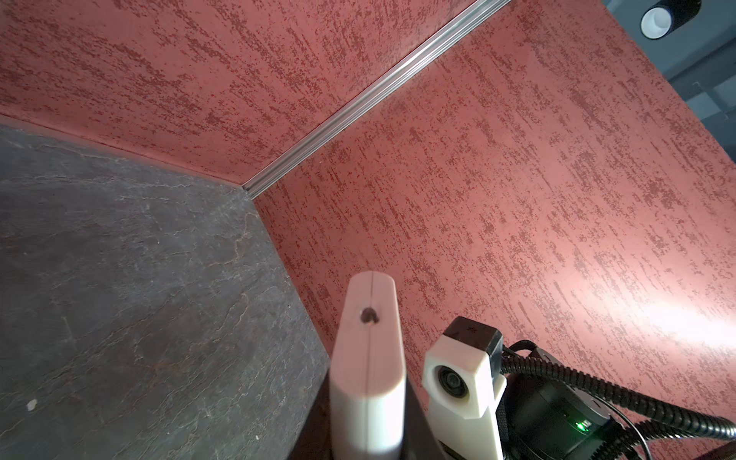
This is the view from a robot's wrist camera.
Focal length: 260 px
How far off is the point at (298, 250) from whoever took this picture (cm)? About 71.2 cm
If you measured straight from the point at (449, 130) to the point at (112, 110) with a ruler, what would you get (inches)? About 24.9 in
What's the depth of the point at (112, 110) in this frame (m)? About 0.363 m
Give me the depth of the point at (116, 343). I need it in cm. About 27.1 cm
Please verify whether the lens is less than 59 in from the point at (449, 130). Yep
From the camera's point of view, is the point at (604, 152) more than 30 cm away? Yep
